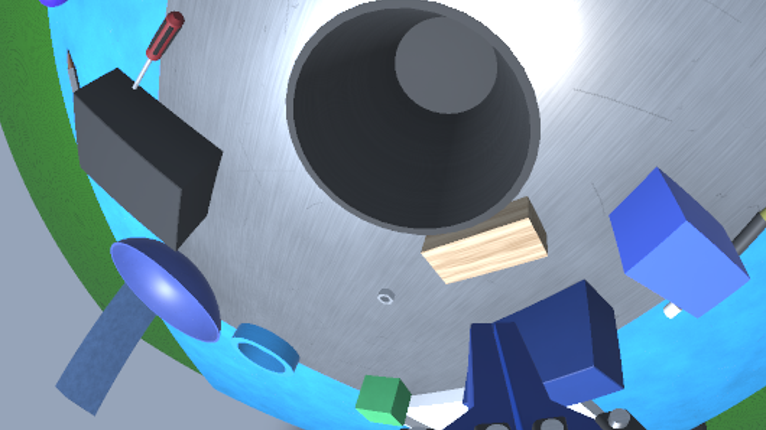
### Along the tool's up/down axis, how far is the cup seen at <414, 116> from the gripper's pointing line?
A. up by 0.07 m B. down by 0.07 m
A. up by 0.07 m

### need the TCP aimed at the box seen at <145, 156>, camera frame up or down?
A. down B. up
B. up

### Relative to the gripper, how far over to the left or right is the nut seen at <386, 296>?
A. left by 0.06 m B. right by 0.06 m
A. left by 0.06 m

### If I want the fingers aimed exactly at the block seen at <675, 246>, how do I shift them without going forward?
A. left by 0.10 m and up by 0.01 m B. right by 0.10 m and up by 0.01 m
B. right by 0.10 m and up by 0.01 m

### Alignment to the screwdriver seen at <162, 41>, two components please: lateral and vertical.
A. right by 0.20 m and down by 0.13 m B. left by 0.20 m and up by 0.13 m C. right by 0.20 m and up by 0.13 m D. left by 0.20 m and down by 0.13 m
B. left by 0.20 m and up by 0.13 m

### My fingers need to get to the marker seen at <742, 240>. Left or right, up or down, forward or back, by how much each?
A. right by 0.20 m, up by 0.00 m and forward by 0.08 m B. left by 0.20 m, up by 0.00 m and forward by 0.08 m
A. right by 0.20 m, up by 0.00 m and forward by 0.08 m

